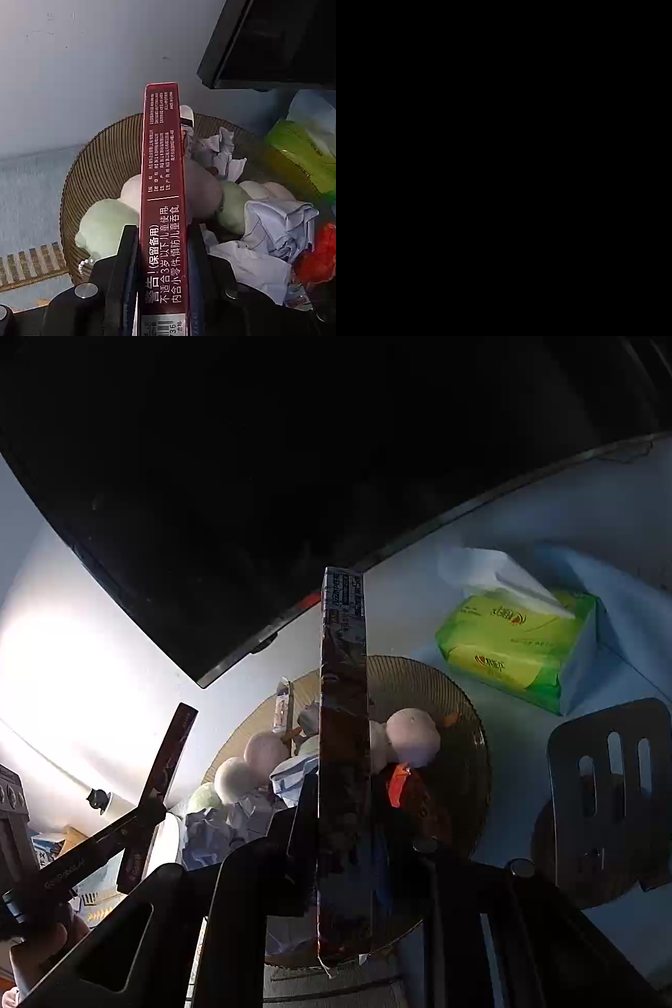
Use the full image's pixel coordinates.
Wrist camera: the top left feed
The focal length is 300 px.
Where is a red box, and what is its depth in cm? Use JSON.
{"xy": [163, 221], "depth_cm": 11.2}
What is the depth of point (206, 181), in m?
0.205
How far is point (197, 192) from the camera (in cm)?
19.6
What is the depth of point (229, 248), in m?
0.153
